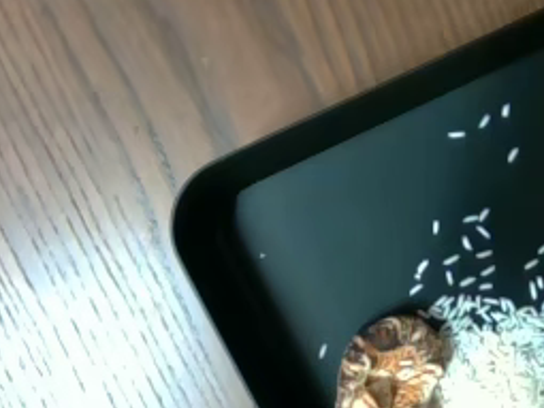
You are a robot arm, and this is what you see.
The estimated distance from the surface at [28, 148] to the surface at [54, 26] is 5 centimetres.
The estimated distance from the surface at [116, 391] to the surface at [144, 236] is 7 centimetres.
The estimated distance from the surface at [534, 97] to the surface at [515, 244] is 6 centimetres.
The camera is separated from the surface at [144, 236] by 30 centimetres.
Relative to the camera, the surface at [534, 97] sits at a depth of 28 centimetres.
Relative to the camera, the surface at [28, 148] sits at a depth of 30 centimetres.
